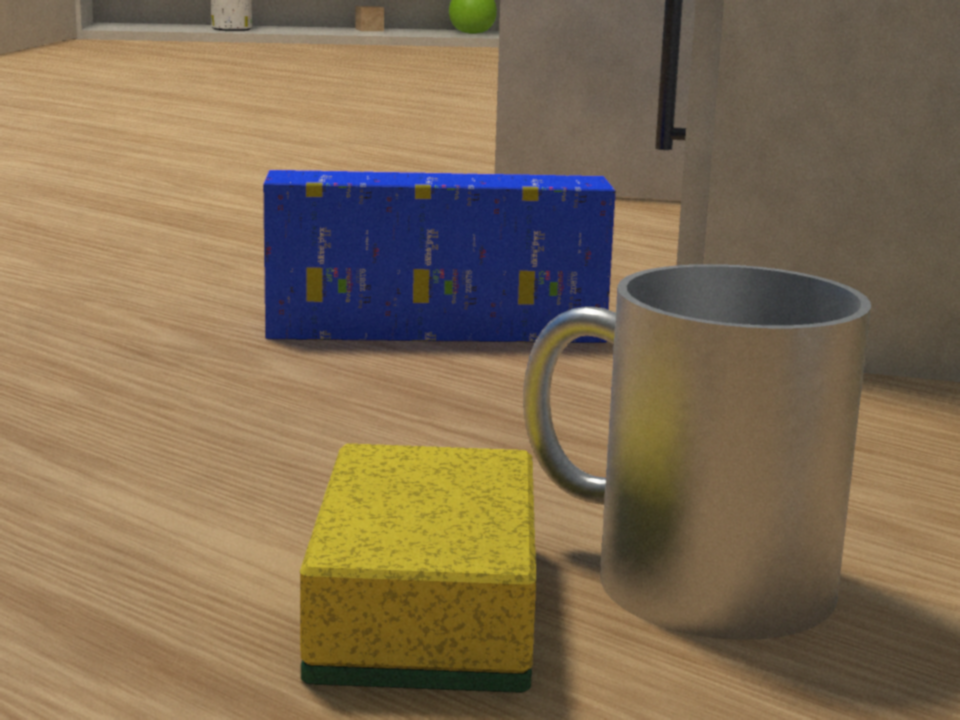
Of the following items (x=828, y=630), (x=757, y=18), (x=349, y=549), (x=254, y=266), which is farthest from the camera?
(x=254, y=266)

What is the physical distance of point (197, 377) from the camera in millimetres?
702

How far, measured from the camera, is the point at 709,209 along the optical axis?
738mm

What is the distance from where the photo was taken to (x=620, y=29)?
1.13m

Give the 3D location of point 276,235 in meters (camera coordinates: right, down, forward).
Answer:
(-0.105, -0.064, 0.749)

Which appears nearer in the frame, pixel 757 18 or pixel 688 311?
pixel 688 311

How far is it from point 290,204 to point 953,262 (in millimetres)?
333

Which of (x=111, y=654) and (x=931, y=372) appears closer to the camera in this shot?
(x=111, y=654)

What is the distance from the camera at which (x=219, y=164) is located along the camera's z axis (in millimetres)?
1267

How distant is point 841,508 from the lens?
1.544ft

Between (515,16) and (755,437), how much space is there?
758 mm

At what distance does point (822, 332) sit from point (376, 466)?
156mm

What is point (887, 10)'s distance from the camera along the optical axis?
69.1 cm

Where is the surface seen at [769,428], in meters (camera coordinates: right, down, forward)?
(0.088, 0.021, 0.443)

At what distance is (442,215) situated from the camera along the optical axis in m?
0.75

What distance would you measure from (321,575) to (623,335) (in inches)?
4.90

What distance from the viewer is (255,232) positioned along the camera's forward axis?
1.01 m
